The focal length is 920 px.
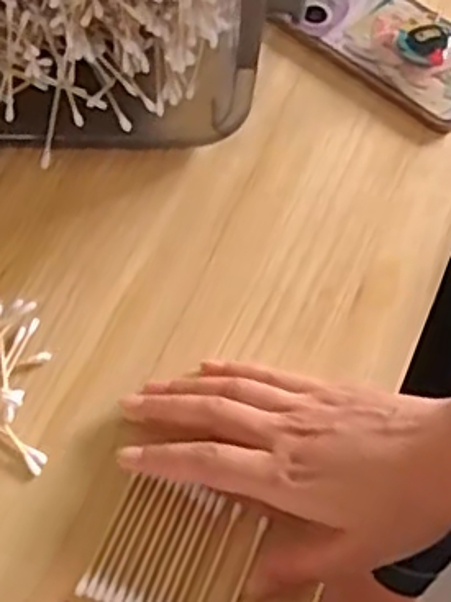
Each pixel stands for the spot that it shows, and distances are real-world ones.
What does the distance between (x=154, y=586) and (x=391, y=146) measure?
0.976 feet

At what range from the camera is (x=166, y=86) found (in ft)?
1.860

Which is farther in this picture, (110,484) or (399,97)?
(399,97)

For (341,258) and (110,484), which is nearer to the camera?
(110,484)

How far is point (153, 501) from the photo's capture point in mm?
481

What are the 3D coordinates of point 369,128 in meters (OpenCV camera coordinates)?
(0.094, -0.112, 0.585)

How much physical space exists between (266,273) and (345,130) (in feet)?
0.388

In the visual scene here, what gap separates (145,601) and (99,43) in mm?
332

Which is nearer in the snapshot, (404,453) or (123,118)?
(404,453)

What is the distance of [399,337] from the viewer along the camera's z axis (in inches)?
20.79

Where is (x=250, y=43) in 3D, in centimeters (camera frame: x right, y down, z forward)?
(1.4, -14.4, 49.8)

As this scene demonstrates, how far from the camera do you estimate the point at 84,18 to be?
0.527 metres

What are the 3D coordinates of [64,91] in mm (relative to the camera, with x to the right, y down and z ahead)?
(-101, -132, 564)

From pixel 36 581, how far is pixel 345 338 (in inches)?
8.15

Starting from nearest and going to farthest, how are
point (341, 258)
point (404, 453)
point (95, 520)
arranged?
point (404, 453) → point (95, 520) → point (341, 258)

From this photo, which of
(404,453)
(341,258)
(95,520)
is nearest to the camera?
(404,453)

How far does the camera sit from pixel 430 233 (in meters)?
0.555

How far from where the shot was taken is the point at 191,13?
0.533 meters

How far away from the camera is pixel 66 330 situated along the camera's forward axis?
0.517m

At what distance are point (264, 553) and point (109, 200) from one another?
22.2 centimetres

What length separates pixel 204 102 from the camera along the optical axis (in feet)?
1.860

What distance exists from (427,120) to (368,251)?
0.348 ft

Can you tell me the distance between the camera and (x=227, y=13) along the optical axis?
55.0 cm
